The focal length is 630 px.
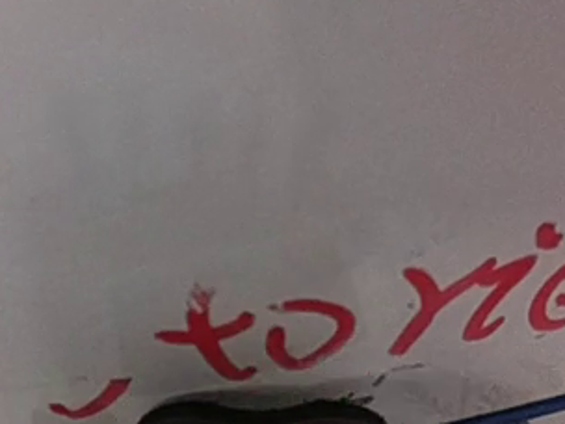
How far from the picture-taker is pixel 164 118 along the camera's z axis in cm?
6.1

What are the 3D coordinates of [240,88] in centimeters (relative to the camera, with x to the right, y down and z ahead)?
(-0.4, -1.2, 6.1)

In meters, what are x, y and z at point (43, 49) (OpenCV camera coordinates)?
(-0.022, -0.015, 0.054)

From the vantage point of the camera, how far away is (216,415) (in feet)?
0.264

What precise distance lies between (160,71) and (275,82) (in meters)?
0.011

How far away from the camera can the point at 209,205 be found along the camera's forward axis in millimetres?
68

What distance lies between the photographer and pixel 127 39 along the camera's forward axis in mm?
56

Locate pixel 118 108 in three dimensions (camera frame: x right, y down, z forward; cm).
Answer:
(-1.6, -1.0, 5.9)

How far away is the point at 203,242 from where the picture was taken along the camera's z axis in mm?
70

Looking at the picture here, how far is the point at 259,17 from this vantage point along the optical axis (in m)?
0.057

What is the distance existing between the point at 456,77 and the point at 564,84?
0.039ft

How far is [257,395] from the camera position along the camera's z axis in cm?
8.9

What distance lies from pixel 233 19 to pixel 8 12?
2.0cm

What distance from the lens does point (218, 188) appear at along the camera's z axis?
0.067 m

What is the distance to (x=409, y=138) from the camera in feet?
0.218
